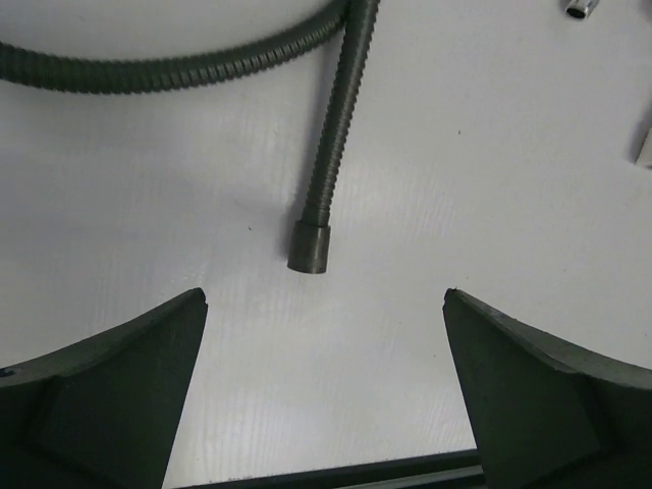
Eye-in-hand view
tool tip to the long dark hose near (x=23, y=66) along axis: 7.7 cm.
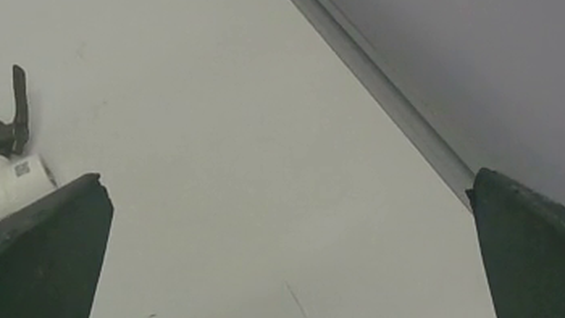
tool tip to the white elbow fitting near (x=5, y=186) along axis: 15.3 cm.
